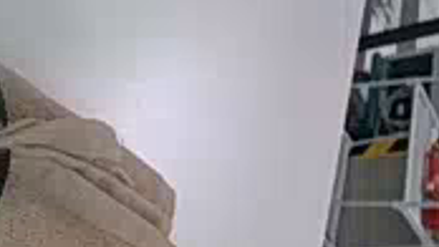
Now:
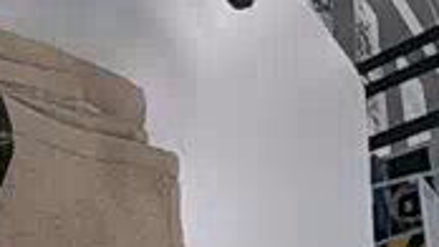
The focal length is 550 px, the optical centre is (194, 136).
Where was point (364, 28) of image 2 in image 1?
out of view
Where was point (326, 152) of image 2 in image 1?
[309, 31]
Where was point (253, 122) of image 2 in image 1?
out of view
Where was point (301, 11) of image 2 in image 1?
out of view
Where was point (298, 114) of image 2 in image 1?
out of view
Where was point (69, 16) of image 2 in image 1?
out of view
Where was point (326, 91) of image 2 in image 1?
out of view
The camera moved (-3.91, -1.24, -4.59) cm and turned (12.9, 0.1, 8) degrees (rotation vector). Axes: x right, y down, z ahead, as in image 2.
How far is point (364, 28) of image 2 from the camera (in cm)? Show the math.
In image 1: out of view, so can't triangulate
Depth ≈ 405.9 cm
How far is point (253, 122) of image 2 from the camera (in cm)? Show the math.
In image 1: out of view, so can't triangulate
Depth ≈ 50.0 cm
